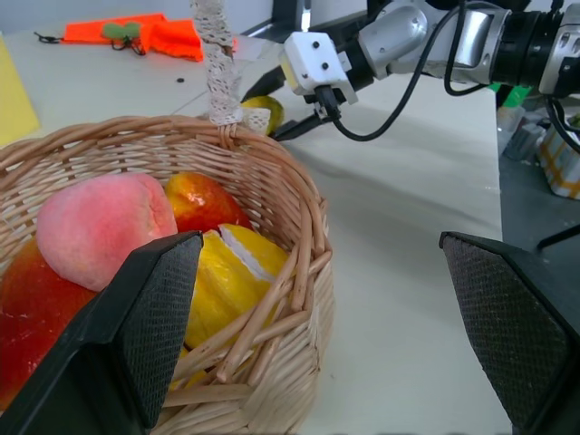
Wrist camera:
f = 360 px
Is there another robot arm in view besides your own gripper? Yes, another robot arm reaches in from the upper right.
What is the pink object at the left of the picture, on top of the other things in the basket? It looks like a peach, possibly an artificial one.
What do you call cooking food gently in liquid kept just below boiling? Simmering
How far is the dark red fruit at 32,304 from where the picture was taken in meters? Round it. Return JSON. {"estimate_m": 0.18}
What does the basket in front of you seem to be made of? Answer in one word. Wicker
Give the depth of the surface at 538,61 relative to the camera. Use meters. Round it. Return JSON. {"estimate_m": 0.28}
